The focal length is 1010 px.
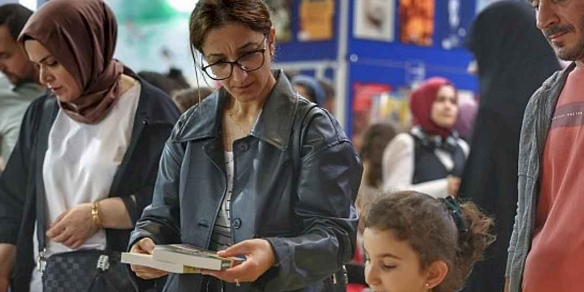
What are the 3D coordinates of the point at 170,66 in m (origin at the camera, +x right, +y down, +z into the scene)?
(-0.67, -0.44, 5.59)

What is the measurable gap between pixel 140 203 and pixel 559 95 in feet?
4.52

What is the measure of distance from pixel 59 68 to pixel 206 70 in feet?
2.82

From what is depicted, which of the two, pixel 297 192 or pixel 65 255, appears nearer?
pixel 297 192

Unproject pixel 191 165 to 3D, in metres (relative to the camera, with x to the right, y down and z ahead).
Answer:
(-0.26, 0.05, 2.67)

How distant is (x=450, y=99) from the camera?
625 centimetres

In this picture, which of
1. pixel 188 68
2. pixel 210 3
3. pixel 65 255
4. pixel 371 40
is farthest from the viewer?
pixel 371 40

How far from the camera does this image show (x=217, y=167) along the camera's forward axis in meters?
2.62

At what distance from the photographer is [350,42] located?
7.28 m

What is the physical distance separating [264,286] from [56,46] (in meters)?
1.19

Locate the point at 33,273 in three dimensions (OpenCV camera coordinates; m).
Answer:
(-0.88, 0.43, 3.43)

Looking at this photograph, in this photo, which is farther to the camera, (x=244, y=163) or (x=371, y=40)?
(x=371, y=40)

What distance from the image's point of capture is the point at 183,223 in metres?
2.65

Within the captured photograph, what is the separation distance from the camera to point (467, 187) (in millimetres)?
3547

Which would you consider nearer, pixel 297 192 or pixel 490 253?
pixel 297 192

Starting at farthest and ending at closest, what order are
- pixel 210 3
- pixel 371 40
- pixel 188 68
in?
pixel 371 40, pixel 188 68, pixel 210 3

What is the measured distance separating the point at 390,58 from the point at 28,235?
15.2 feet

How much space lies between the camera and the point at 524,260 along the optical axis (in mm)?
2432

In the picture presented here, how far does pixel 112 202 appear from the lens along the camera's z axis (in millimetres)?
3157

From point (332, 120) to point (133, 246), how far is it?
61cm

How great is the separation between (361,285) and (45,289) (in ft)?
4.32

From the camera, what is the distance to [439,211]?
2.34m

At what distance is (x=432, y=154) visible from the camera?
5910mm
